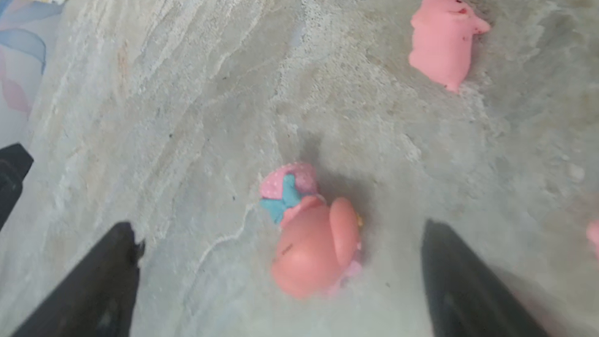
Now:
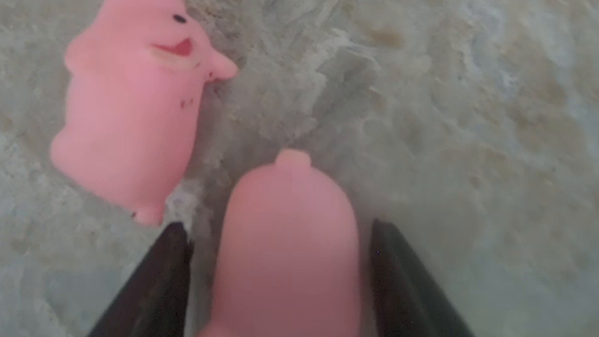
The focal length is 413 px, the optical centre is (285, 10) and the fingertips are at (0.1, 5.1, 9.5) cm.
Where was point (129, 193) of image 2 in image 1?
[444, 75]
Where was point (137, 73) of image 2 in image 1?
[443, 23]
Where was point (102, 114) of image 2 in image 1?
[429, 40]
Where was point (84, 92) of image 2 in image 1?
[420, 33]
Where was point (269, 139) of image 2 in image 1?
[511, 60]
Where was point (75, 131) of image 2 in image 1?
[418, 49]
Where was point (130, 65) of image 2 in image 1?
[439, 20]
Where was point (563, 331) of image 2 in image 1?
out of view
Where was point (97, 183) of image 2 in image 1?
[429, 71]
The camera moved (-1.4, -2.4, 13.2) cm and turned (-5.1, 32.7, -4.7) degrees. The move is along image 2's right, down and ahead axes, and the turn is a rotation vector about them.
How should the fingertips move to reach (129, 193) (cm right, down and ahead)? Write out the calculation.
Match in image 1: (444, 75)
Lens distortion: small
Corrected for the turn = (444, 75) rotated by (5.1, -32.7, 4.7) degrees = (196, 37)
Disparity in y = 37 - 193 = -156 px
Pixels from centre = 37 - 10 = 27 px
Depth = (focal length * move down - pixels from centre * move ahead) / disparity = (413 * (-2.4) - 27 * 13.2) / (-156) = (-991.2 - 356.4) / (-156) = -1347.6 / (-156) = 8.6 cm
Right of the camera: about -3.3 cm
Down from the camera: about 3.6 cm
From the fingertips = (right, down, depth) - fingertips = (-3.3, 3.6, 8.6) - (0.1, 5.1, 9.5) = (-3.4, -1.5, -0.9) cm
Is that point where the fingertips would close? maybe
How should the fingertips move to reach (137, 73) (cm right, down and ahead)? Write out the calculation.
Match in image 1: (443, 23)
Lens distortion: small
Corrected for the turn = (443, 23) rotated by (5.1, -32.7, 4.7) degrees = (199, -12)
Disparity in y = -12 - 73 = -85 px
Pixels from centre = -12 - 10 = -22 px
Depth = (focal length * move down - pixels from centre * move ahead) / disparity = (413 * (-2.4) - (-22) * 13.2) / (-85) = (-991.2 - (-290.4)) / (-85) = -700.8 / (-85) = 8.2 cm
Right of the camera = (x - centre x) * depth / focal length = (137 - 285) * 8.2 / 413 = -2.9 cm
Down from the camera = (y - centre y) * depth / focal length = (73 - 10) * 8.2 / 413 = 1.3 cm
From the fingertips = (right, down, depth) - fingertips = (-2.9, 1.3, 8.2) - (0.1, 5.1, 9.5) = (-3.0, -3.8, -1.3) cm
Is that point where the fingertips would close? no
